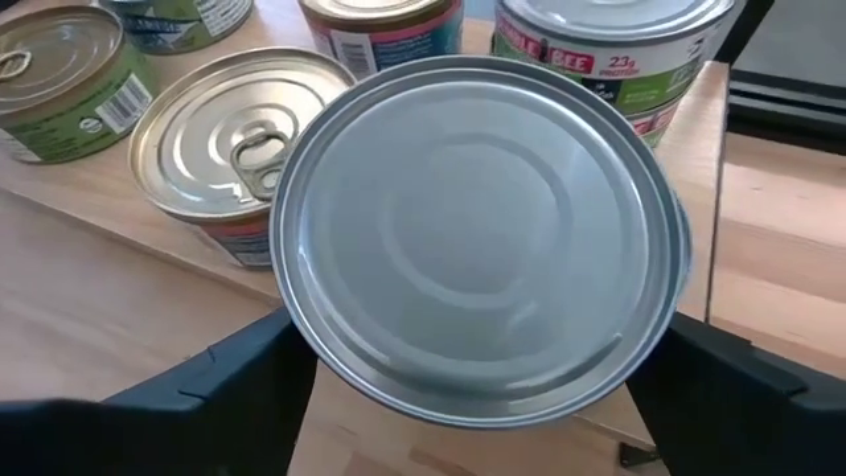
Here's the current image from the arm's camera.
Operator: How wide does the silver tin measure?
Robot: Roughly 7.9 cm.
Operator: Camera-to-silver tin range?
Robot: Roughly 8.4 cm.
